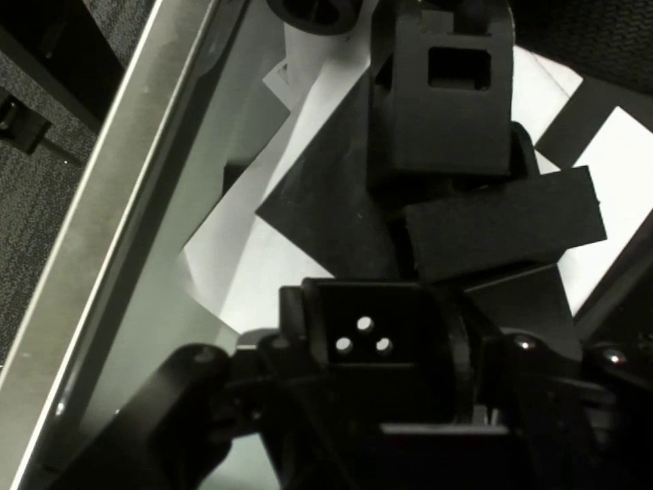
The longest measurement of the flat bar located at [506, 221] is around 3in.
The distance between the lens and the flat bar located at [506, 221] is 8in.
